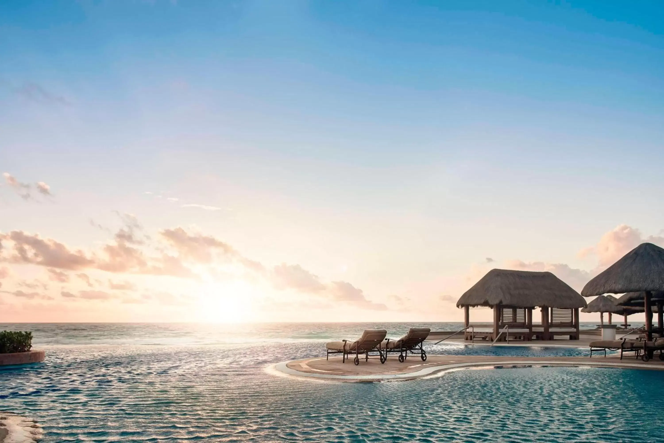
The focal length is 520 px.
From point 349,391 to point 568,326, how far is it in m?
25.0

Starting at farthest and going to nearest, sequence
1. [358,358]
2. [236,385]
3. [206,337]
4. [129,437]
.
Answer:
[206,337], [358,358], [236,385], [129,437]

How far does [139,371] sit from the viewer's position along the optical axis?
16125 mm

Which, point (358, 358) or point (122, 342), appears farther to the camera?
point (122, 342)

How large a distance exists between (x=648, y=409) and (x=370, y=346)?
745 centimetres

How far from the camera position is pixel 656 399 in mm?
10477

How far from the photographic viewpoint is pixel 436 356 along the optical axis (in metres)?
18.2

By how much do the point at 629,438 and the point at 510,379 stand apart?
5728mm

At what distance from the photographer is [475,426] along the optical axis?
8.02 meters

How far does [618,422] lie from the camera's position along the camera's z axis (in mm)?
8367

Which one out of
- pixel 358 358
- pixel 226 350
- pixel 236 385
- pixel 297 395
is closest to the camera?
pixel 297 395

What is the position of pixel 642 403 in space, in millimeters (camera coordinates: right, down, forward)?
(5913, 3470, 9969)

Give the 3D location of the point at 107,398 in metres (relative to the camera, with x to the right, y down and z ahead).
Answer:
(-4.68, 3.68, 10.91)

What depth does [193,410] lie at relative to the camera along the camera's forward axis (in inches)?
371

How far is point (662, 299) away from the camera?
21875 mm

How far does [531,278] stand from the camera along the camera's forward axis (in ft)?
105

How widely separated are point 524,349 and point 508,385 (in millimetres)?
14307

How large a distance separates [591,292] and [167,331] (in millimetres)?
60088

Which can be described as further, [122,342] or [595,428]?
[122,342]

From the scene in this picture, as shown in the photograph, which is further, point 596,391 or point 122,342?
point 122,342

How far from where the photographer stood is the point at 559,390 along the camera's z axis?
11406 millimetres

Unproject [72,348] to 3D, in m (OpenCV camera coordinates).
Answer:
(-14.59, 7.15, 29.50)

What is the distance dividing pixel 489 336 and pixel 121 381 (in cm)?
2190
